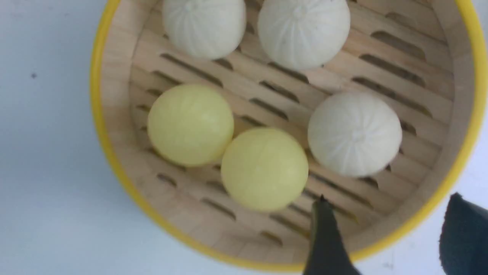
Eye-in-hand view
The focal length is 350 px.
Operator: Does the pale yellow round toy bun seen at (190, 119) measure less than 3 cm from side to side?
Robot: No.
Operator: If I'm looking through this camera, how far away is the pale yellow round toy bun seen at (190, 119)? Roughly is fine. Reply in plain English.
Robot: 22 cm, roughly.
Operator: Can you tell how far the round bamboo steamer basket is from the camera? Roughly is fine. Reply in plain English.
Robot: Maybe 21 cm.
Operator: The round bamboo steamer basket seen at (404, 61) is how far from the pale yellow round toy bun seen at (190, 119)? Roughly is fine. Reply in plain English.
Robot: Looks like 14 cm.
